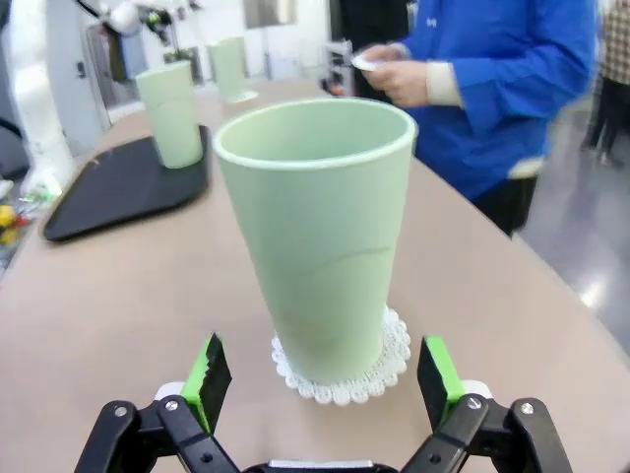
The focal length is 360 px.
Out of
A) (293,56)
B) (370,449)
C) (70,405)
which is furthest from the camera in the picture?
(293,56)

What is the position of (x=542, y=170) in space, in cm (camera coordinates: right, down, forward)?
(177.8, -61.6, 240.1)

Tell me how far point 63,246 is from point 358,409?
411 millimetres

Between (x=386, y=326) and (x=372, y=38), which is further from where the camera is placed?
(x=372, y=38)

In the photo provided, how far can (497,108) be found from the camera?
0.46m

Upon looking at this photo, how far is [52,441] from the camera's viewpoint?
0.602ft

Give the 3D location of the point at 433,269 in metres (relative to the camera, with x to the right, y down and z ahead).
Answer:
(0.100, 0.018, 0.300)

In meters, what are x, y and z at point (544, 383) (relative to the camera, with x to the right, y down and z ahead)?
(0.156, 0.093, 0.200)

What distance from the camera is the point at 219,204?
0.42 meters

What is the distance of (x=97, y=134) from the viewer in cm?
356.7

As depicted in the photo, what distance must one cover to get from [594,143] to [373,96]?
2.30 meters

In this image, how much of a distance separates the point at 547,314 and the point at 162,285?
0.34 m

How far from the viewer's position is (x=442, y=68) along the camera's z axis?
47.8 cm

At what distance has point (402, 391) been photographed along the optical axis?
0.21 m

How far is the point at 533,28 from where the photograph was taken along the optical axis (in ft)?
1.35

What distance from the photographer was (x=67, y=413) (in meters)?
0.20

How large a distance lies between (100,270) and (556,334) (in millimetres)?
437

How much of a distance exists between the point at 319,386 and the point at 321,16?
14.642ft

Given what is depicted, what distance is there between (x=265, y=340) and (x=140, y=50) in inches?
162.27

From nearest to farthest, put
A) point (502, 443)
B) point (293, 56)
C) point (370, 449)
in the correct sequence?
point (502, 443)
point (370, 449)
point (293, 56)

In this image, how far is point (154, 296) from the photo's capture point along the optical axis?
0.990ft

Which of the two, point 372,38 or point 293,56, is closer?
point 372,38

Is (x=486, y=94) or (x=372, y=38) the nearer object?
(x=486, y=94)
